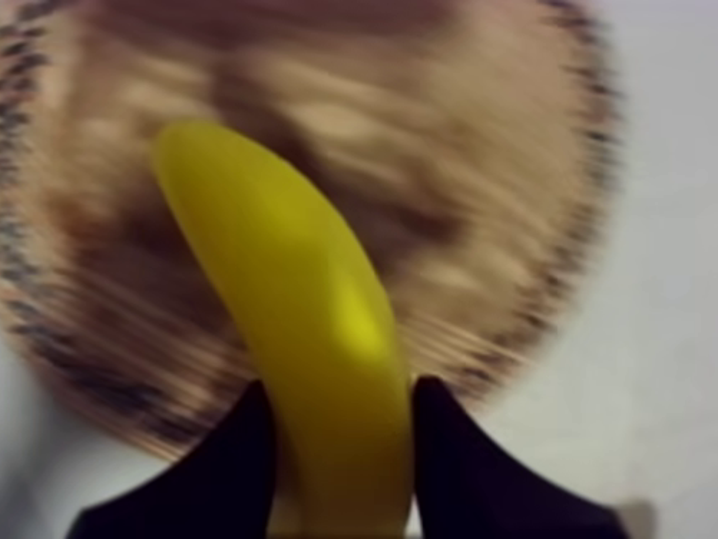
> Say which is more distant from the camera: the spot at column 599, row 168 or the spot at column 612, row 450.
the spot at column 612, row 450
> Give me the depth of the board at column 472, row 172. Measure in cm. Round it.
24 cm
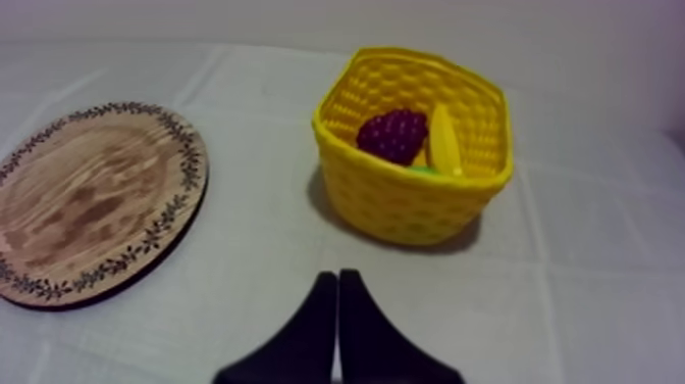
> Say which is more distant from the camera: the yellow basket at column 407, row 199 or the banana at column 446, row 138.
the banana
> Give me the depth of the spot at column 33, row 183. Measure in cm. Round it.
35 cm
